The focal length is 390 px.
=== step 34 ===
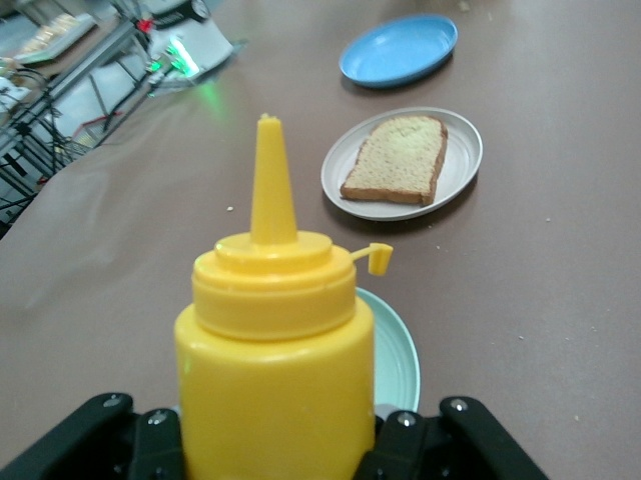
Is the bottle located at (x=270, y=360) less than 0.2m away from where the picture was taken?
yes

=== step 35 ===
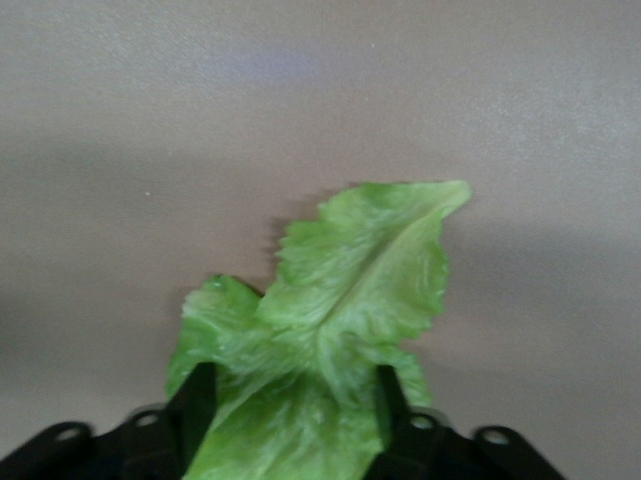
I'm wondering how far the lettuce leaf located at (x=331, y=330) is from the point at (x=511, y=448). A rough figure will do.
0.07m

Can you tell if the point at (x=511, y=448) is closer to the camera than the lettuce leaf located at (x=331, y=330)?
yes

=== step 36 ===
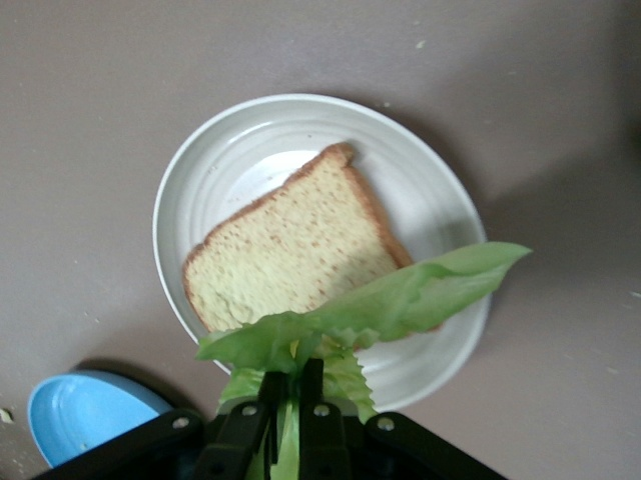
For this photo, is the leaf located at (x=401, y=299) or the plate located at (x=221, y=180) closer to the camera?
the leaf

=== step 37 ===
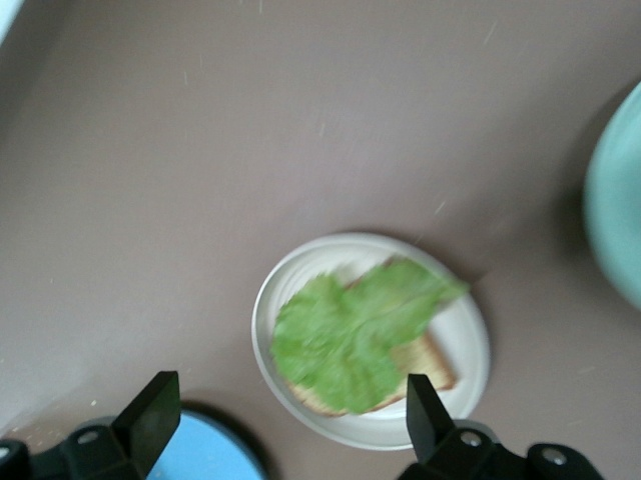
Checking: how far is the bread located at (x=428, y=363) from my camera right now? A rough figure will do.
0.31m

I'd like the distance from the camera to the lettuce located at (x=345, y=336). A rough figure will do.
0.33m

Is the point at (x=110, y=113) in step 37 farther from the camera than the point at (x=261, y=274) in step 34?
yes

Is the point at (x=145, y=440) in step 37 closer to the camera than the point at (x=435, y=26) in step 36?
yes

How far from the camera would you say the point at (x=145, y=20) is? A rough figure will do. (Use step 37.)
0.34m

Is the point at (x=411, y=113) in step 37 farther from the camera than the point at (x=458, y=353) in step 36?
yes

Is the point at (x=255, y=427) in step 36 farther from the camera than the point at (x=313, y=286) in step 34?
yes

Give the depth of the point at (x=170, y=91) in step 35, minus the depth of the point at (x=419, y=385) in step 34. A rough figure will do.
-0.16m

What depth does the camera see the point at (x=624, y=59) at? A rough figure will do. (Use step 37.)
0.23m

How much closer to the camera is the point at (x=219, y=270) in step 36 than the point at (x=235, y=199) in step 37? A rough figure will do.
0.11m

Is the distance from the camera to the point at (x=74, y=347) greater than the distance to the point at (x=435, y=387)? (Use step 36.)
yes

